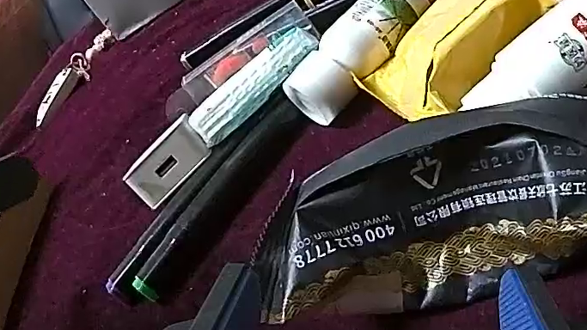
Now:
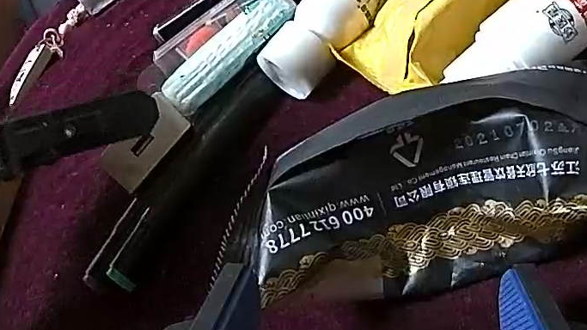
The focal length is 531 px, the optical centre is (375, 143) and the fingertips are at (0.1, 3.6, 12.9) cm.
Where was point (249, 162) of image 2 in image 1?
[276, 184]
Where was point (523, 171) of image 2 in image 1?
[534, 192]
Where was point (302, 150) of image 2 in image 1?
[327, 174]
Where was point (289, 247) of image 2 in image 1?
[315, 262]
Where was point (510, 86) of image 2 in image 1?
[522, 113]
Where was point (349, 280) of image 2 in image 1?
[370, 295]
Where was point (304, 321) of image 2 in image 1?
out of view
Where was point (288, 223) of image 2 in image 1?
[314, 240]
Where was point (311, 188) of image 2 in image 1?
[336, 208]
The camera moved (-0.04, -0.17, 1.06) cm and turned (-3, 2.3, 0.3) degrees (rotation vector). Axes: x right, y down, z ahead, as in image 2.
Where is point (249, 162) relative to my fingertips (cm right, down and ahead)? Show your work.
In image 1: (276, 184)
Lens distortion: small
Corrected for the turn = (276, 184) rotated by (3, -2.3, -0.3) degrees = (254, 157)
Shift in x = 254 - 249 = 5 px, too small to triangulate
Depth ≈ 22.9 cm
Right of the camera = (x - centre x) · depth / focal length = (249 - 375) · 22.9 / 531 = -5.4 cm
Down from the camera = (y - centre y) · depth / focal length = (162 - 143) · 22.9 / 531 = 0.8 cm
Offset = (right, down, depth) - fingertips = (-5.4, 0.8, 22.9) - (0.1, 3.6, 12.9) = (-5.5, -2.8, 10.0) cm
Between the fingers? no
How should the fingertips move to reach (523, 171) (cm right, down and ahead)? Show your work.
In image 1: (534, 192)
Lens distortion: small
Corrected for the turn = (534, 192) rotated by (3, -2.3, -0.3) degrees = (511, 163)
Shift in x = 511 - 523 = -12 px
Pixels from centre = 511 - 375 = 136 px
Depth = (focal length · move right - pixels from centre · move ahead) / shift = (531 · (-0.04) - 136 · 1.06) / (-12) = (-21.24 - 144.16) / (-12) = -165.4 / (-12) = 13.8 cm
Right of the camera ≈ 4.0 cm
Down from the camera ≈ 0.7 cm
Offset = (right, down, depth) - fingertips = (4.0, 0.7, 13.8) - (0.1, 3.6, 12.9) = (3.9, -2.9, 0.9) cm
Between the fingers? no
